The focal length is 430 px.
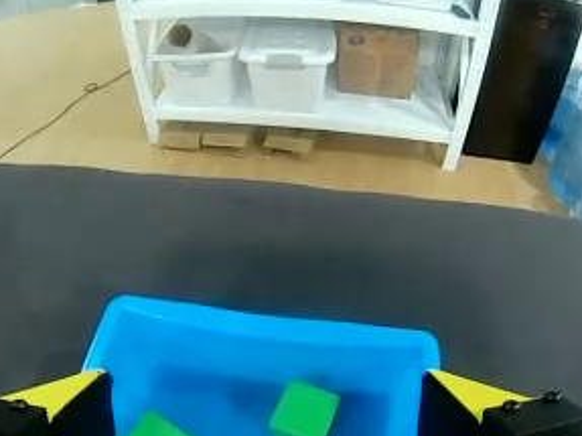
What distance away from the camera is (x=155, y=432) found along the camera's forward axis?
8.05 inches

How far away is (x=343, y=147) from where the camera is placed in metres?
1.545

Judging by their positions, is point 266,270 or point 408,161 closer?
point 266,270

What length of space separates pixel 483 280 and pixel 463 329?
48 mm

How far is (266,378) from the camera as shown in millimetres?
242

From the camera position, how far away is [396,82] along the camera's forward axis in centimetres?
140.9

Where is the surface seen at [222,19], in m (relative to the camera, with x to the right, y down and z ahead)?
(-0.224, -0.657, 1.296)

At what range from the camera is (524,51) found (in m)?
1.161

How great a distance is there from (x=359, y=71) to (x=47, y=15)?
2.864 m

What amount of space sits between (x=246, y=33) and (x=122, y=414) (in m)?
1.350

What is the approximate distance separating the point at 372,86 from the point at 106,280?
1.311 metres

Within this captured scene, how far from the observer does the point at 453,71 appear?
1490 millimetres

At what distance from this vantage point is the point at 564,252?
1.052ft

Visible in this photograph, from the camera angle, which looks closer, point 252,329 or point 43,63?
point 252,329

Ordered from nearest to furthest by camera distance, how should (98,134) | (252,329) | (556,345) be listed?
(252,329) → (556,345) → (98,134)

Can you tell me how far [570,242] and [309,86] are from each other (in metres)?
1.128

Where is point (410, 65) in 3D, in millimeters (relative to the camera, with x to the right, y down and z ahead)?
(405, -516, 1353)

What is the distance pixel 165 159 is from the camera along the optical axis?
5.063 feet

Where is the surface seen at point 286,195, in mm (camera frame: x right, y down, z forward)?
(-3, -19, 362)

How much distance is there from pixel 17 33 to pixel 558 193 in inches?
142.80

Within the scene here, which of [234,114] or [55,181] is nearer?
[55,181]

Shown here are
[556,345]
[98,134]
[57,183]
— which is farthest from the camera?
[98,134]

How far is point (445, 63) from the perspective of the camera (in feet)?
5.029
